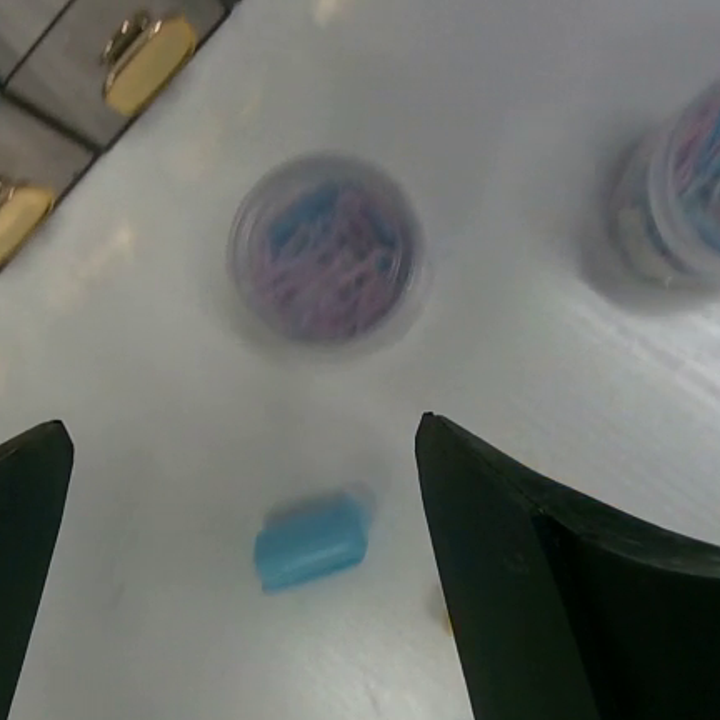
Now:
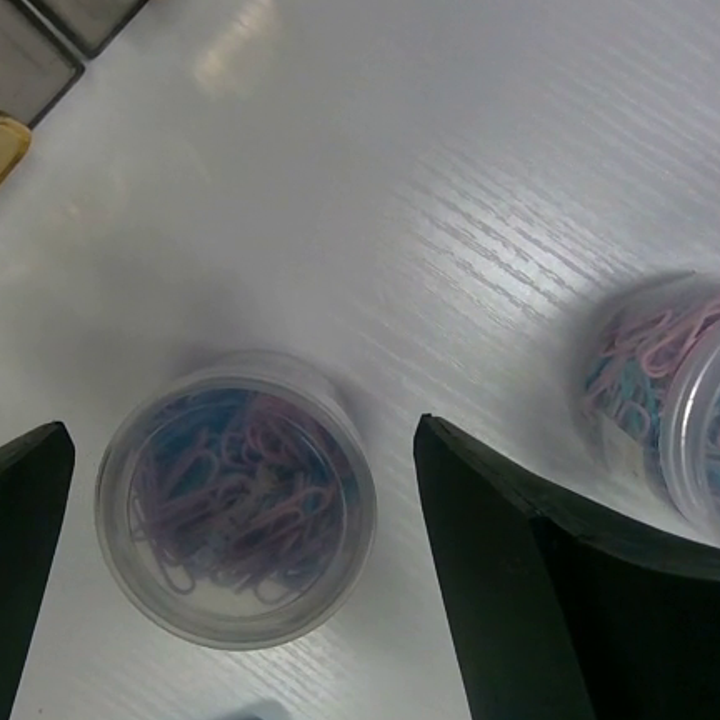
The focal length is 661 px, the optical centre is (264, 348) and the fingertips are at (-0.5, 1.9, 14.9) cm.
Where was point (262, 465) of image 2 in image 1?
[346, 244]
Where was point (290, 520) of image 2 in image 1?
[366, 280]
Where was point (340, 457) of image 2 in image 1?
[405, 230]
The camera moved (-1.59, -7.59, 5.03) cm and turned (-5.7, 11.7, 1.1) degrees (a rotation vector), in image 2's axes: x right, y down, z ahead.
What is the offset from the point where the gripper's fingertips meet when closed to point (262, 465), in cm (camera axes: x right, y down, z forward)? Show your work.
In image 1: (346, 244)
Lens distortion: small
Without the rotation = (346, 244) rotated by (5.7, -11.7, -1.1) degrees = (208, 175)
Disparity in y = 175 - 465 = -290 px
Pixels from centre = 175 - 348 = -173 px
Depth = (focal length · move down - pixels from centre · move ahead) / disparity = (661 · (-7.59) - (-173) · 5.03) / (-290) = (-5016.99 - (-870.19)) / (-290) = -4146.8 / (-290) = 14.3 cm
Right of the camera = (x - centre x) · depth / focal length = (262 - 264) · 14.3 / 661 = 0.0 cm
Down from the camera = (y - centre y) · depth / focal length = (465 - 348) · 14.3 / 661 = 2.5 cm
From the fingertips = (right, down, depth) - fingertips = (0.0, 2.5, 14.3) - (-0.5, 1.9, 14.9) = (0.5, 0.6, -0.6) cm
If I closed now, would that point be between the fingertips? yes
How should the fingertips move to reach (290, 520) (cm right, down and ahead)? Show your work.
In image 1: (366, 280)
Lens distortion: small
Without the rotation = (366, 280) rotated by (5.7, -11.7, -1.1) degrees = (229, 213)
Disparity in y = 213 - 520 = -307 px
Pixels from centre = 213 - 348 = -135 px
Depth = (focal length · move down - pixels from centre · move ahead) / disparity = (661 · (-7.59) - (-135) · 5.03) / (-307) = (-5016.99 - (-679.05)) / (-307) = -4337.94 / (-307) = 14.1 cm
Right of the camera = (x - centre x) · depth / focal length = (290 - 264) · 14.1 / 661 = 0.6 cm
Down from the camera = (y - centre y) · depth / focal length = (520 - 348) · 14.1 / 661 = 3.7 cm
From the fingertips = (right, down, depth) - fingertips = (0.6, 3.7, 14.1) - (-0.5, 1.9, 14.9) = (1.1, 1.8, -0.8) cm
If I closed now, would that point be between the fingertips? yes
